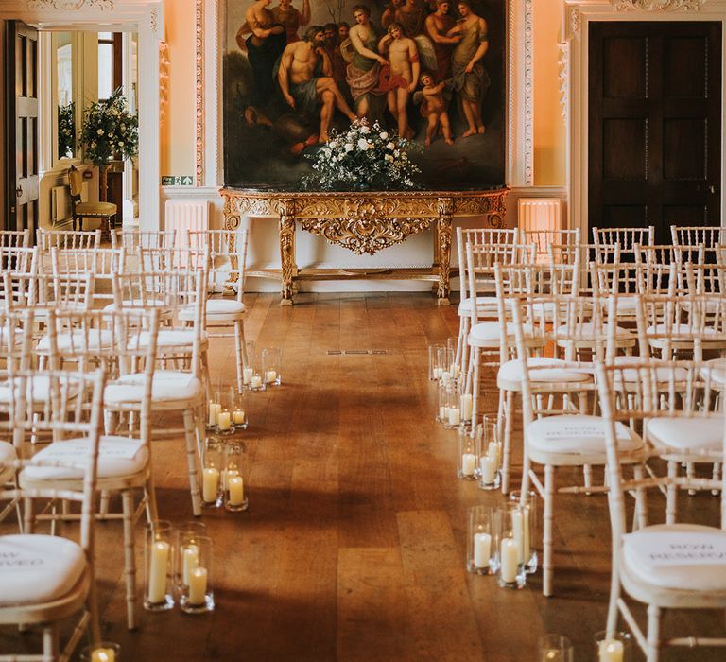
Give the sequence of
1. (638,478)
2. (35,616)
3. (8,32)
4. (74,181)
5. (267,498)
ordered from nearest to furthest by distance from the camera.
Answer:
(35,616), (638,478), (267,498), (8,32), (74,181)

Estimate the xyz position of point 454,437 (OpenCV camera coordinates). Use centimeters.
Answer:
(50, 58, 636)

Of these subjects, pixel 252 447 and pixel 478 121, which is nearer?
pixel 252 447

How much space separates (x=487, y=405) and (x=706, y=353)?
7.86 ft

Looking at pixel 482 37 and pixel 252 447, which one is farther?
pixel 482 37

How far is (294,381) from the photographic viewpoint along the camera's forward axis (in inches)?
309

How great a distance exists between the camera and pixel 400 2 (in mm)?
12391

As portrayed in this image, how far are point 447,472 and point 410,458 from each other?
1.04 ft

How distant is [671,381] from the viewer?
3.65 meters

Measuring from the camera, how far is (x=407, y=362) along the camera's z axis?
8570 millimetres

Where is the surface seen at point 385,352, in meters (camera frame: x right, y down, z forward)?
(0.17, 0.16, 8.99)

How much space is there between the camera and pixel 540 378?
16.6ft

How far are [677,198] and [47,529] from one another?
30.6 ft

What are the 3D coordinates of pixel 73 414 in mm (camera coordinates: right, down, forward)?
(-1454, 420, 5863)

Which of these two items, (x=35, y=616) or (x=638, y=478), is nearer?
(x=35, y=616)

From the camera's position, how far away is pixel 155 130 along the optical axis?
497 inches

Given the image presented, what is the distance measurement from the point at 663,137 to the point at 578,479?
7.83m

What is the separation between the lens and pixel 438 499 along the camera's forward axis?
519cm

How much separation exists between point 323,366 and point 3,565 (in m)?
5.54

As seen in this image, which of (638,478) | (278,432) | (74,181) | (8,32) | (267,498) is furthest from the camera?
(74,181)

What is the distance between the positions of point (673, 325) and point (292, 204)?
6.53m

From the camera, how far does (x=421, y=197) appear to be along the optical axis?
11.8m

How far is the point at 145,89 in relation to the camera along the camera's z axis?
41.2 feet
